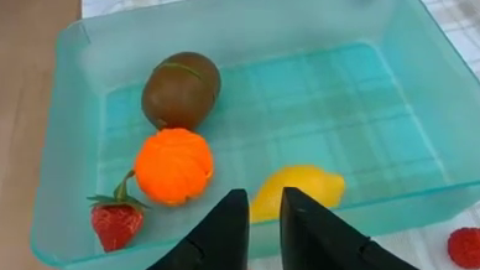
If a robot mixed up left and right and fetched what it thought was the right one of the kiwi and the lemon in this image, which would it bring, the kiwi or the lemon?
The kiwi

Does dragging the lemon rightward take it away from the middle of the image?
Yes

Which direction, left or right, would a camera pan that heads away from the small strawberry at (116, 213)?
Right

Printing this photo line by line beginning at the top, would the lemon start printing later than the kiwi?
Yes

